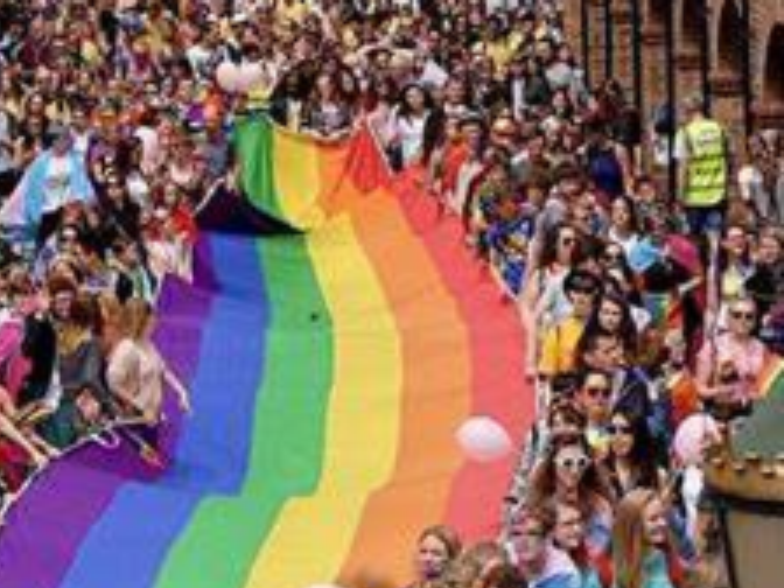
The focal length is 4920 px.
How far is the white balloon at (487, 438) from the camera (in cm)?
2167.2
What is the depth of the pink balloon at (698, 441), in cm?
1893.8
